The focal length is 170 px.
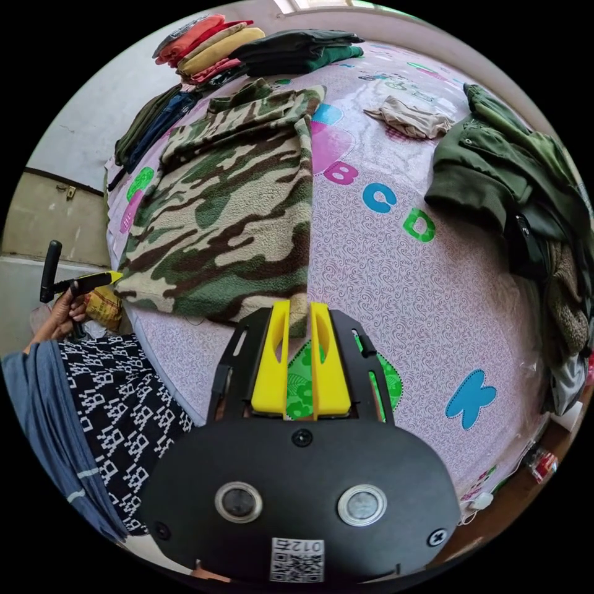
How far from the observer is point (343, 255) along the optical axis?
21.5 centimetres

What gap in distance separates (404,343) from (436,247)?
13.8 centimetres

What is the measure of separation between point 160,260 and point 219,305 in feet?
0.64

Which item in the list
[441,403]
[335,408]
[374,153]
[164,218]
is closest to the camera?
[335,408]

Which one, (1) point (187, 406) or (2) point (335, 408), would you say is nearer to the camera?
(2) point (335, 408)

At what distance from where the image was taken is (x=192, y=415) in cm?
24.3

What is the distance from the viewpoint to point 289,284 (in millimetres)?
212

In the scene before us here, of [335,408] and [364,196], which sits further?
[364,196]

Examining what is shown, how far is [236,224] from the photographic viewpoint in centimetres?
24.0

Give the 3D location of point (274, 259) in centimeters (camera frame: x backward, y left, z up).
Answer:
(-22.1, 3.3, 5.5)

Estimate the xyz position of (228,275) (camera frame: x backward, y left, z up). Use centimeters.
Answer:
(-23.6, 10.2, 3.8)

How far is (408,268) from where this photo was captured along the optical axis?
196 millimetres

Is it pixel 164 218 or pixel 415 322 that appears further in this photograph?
pixel 164 218

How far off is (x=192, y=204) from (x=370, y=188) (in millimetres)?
317

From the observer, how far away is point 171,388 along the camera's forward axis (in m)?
0.26

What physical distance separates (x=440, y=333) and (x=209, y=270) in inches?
13.47

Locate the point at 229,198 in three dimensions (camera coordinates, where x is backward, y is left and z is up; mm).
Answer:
(-247, 116, 172)

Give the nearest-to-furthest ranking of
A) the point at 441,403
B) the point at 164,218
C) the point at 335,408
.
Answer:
1. the point at 335,408
2. the point at 441,403
3. the point at 164,218

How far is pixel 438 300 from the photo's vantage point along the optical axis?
184 mm

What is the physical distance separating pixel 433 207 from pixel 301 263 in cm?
21.6

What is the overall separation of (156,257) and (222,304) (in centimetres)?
21.9

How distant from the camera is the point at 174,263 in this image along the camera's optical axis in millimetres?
264

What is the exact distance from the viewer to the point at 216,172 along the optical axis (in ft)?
0.86
